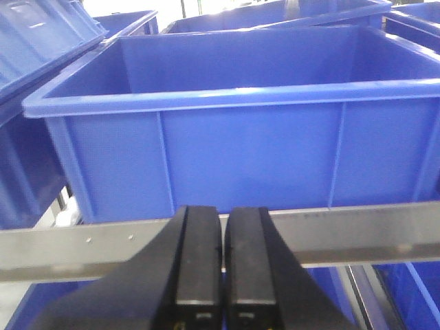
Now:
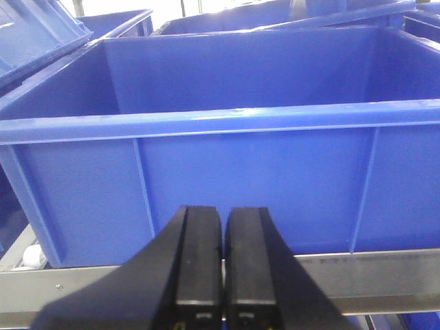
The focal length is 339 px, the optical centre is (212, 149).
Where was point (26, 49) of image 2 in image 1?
[56, 45]
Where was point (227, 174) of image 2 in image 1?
[229, 141]
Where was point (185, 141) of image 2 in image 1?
[196, 113]
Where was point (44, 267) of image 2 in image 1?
[77, 224]
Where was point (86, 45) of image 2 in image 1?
[104, 42]
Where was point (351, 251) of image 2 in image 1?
[329, 207]
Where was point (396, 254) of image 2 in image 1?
[365, 208]
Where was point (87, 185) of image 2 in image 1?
[118, 151]
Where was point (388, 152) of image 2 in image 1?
[355, 123]
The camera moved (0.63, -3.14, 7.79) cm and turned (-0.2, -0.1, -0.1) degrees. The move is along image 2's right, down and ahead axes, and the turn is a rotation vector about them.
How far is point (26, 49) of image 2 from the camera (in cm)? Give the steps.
Same point in image 1: (56, 45)
Lens distortion: small
Without the rotation = (56, 45) rotated by (0.2, 0.1, 0.1) degrees = (57, 44)
Parallax in x = 57 − 26 = 31 px
Pixels from centre = 57 − 212 = -155 px
Depth = (focal length × move right − pixels from centre × move ahead) ÷ parallax = (339 × 0.63 − (-155) × 7.79) ÷ 31 = (213.57 − (-1207.45)) ÷ 31 = 1421.02 ÷ 31 = 45.8 cm
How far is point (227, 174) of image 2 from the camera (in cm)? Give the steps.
Same point in image 1: (229, 141)
Lens distortion: small
Without the rotation = (229, 141) rotated by (0.2, 0.1, 0.1) degrees = (230, 140)
Parallax in y = 140 − 174 = -34 px
Pixels from centre = 140 − 149 = -9 px
Depth = (focal length × move down − pixels from centre × move ahead) ÷ parallax = (339 × (-3.14) − (-9) × 7.79) ÷ (-34) = (-1064.46 − (-70.11)) ÷ (-34) = -994.35 ÷ (-34) = 29.2 cm
